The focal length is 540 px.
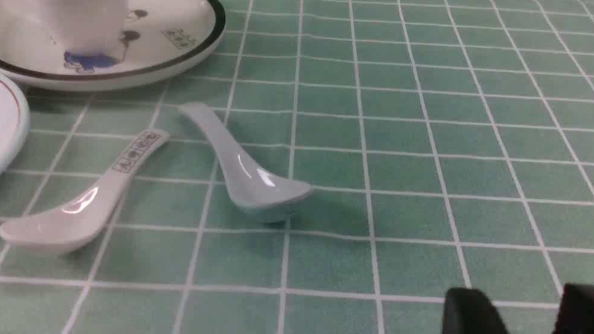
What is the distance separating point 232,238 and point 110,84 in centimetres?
15.4

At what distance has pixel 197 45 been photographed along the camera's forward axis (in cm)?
44.2

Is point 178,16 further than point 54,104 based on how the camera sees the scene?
Yes

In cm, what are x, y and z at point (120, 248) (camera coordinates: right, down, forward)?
(-9.3, 4.3, 29.2)

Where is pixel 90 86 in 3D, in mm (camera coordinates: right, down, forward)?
(-139, -54, 377)

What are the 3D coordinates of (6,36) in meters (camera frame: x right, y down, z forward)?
(-0.223, -0.101, 0.437)

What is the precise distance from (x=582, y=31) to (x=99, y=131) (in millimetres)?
445

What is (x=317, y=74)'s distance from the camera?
437 mm

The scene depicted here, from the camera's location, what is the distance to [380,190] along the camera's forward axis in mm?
335

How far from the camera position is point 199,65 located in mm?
439

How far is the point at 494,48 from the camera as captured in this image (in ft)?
1.587

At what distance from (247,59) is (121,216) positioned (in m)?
0.190

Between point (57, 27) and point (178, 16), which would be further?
point (178, 16)

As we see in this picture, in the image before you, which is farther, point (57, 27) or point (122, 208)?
point (57, 27)

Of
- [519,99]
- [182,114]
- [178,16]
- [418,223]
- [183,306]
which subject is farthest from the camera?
[178,16]

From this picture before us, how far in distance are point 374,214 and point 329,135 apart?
0.260 ft

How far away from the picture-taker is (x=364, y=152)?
0.363 metres

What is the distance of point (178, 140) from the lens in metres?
0.365

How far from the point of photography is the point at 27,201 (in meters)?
0.316

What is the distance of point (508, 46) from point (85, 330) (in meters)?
0.413

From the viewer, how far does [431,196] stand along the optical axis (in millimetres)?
332

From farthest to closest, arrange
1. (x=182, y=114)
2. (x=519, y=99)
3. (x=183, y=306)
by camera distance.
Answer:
(x=519, y=99), (x=182, y=114), (x=183, y=306)

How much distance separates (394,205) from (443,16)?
0.277 m
